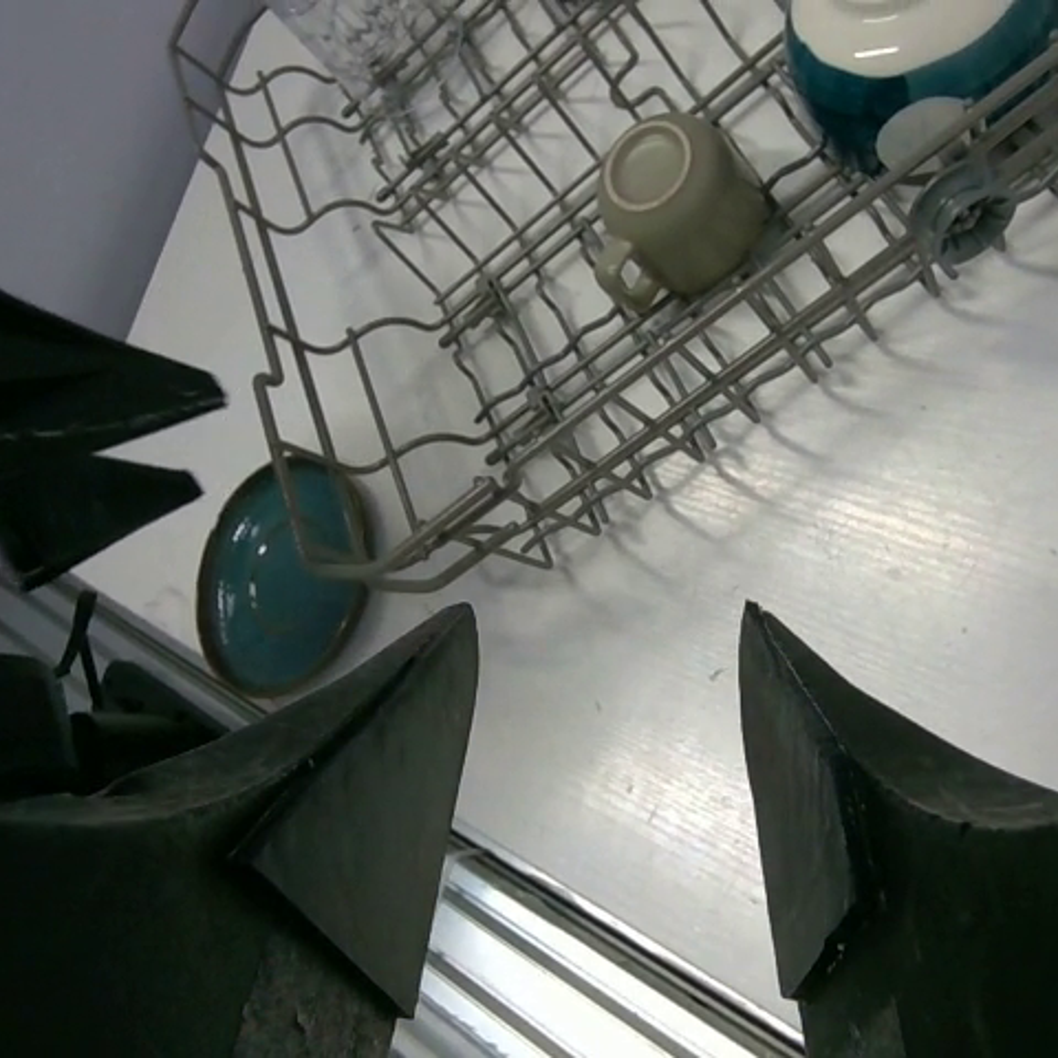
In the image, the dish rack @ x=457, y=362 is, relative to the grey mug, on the left.
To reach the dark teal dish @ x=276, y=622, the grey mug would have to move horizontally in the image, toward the left.
